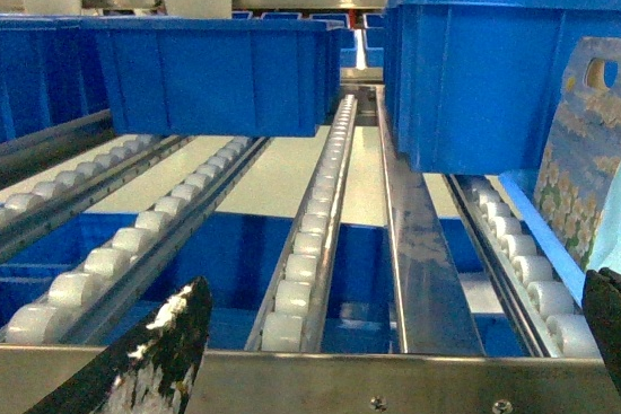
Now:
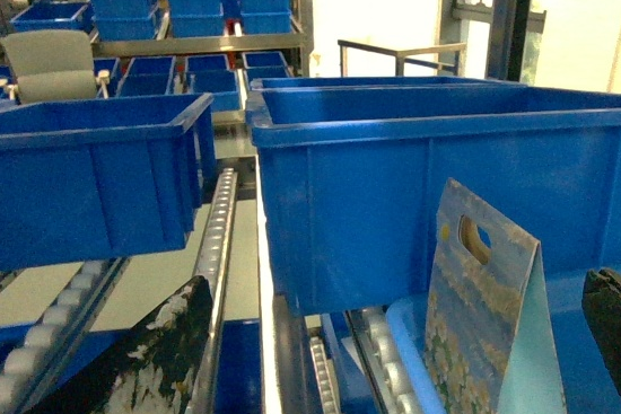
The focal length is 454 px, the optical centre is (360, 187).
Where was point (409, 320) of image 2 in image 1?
[520, 184]
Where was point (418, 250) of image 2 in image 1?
[536, 126]
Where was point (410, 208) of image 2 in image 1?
[534, 81]
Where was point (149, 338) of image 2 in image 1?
on the gripper
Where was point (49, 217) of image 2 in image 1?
[212, 93]
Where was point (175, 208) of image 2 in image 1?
[311, 96]
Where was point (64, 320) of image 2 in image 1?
[221, 168]
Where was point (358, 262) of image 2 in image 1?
[478, 128]
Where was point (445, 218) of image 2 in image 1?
[572, 71]
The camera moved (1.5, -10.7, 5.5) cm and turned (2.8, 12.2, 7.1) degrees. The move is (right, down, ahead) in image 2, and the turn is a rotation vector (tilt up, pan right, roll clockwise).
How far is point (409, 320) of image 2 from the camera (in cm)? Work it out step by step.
Same point in image 1: (520, 184)
Lens distortion: small
Corrected for the turn = (520, 184) rotated by (-2.8, -12.2, -7.1) degrees = (418, 193)
Parallax in y = 193 − 320 = -127 px
Pixels from centre = 193 − 187 = 6 px
Depth = (focal length × move down − pixels from centre × move ahead) ÷ parallax = (454 × (-10.7) − 6 × 5.5) ÷ (-127) = (-4857.8 − 33) ÷ (-127) = -4890.8 ÷ (-127) = 38.5 cm
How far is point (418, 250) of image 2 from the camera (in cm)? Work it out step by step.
Same point in image 1: (536, 126)
Lens distortion: small
Corrected for the turn = (536, 126) rotated by (-2.8, -12.2, -7.1) degrees = (424, 137)
Parallax in y = 137 − 250 = -113 px
Pixels from centre = 137 − 187 = -50 px
Depth = (focal length × move down − pixels from centre × move ahead) ÷ parallax = (454 × (-10.7) − (-50) × 5.5) ÷ (-113) = (-4857.8 − (-275)) ÷ (-113) = -4582.8 ÷ (-113) = 40.6 cm
